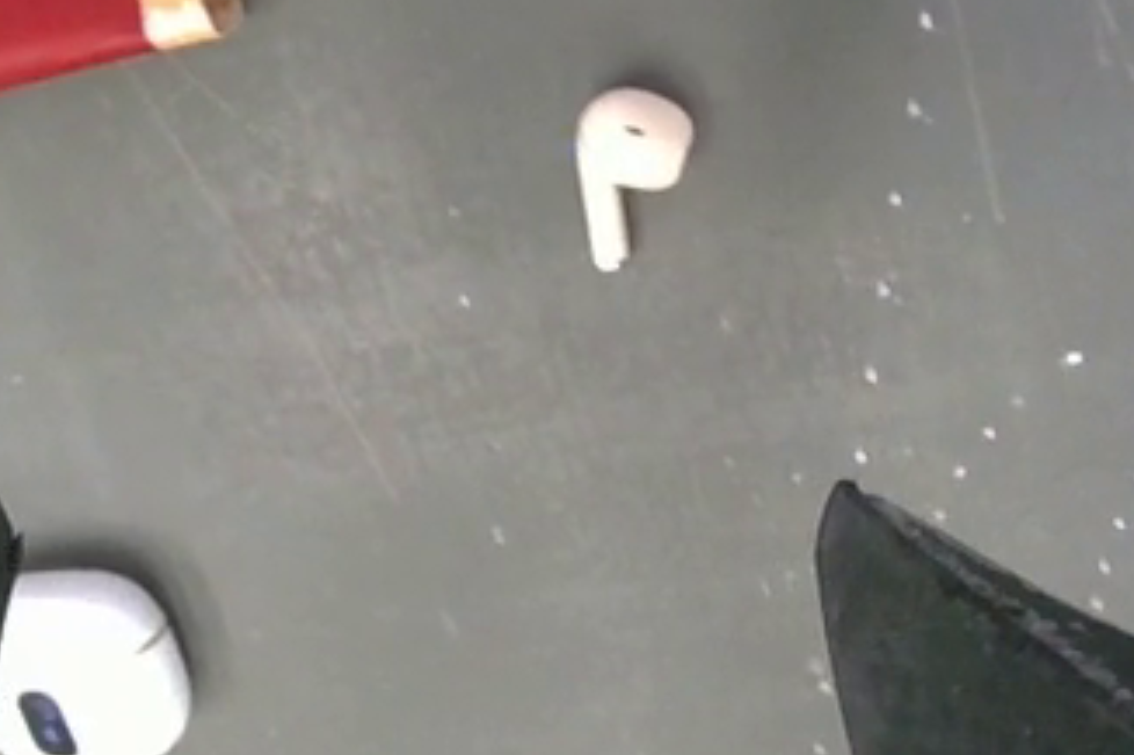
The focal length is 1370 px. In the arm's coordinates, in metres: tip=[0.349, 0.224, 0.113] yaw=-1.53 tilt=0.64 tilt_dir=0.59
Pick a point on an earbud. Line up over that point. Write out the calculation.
Earbud: at (627, 165)
Spot straight below the gripper: (625, 272)
Offset right in the picture ≈ 0.002 m
Offset up in the picture ≈ 0.022 m
Picture right, in the arm's axes = (cos(yaw), sin(yaw)) = (cos(-1.53), sin(-1.53)) = (0.041, -0.999)
Picture up, in the arm's axes = (-sin(yaw), cos(yaw)) = (0.999, 0.041)
Move = offset right × picture right + offset up × picture up = 0.002 × (0.041, -0.999) + 0.022 × (0.999, 0.041) = (0.022, -0.001) m
New position = tip + move = (0.349, 0.224) + (0.022, -0.001) = (0.371, 0.223) m
Distance to move = √(0.022² + (-0.001)²) = 0.022 m
Lined up before moving (within 0.02 m)? 0.022 ≥ 0.02, so no
